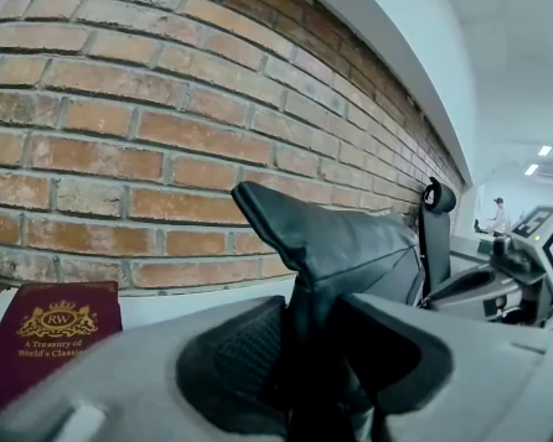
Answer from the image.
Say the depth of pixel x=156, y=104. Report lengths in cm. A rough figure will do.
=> 24 cm
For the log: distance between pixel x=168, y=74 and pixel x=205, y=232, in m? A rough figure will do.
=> 0.27 m
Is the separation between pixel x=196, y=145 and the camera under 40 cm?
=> yes
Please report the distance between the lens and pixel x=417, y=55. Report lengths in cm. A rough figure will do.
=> 32 cm
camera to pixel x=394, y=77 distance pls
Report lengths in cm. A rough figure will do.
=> 49 cm
